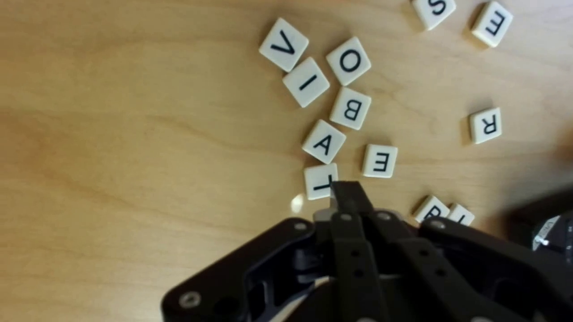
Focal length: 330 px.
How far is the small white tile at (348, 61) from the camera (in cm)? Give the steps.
Actual size ≈ 1.9 cm
Edge pixels: (333, 71), (364, 51)
Size in pixels = √((364 − 333)² + (71 − 51)²) = 37 px
Distance = focal length × actual size ÷ size in pixels = 330 × 1.9 ÷ 37 = 16.9 cm
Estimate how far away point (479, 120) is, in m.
0.196
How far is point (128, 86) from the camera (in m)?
0.150
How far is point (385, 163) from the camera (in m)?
0.189
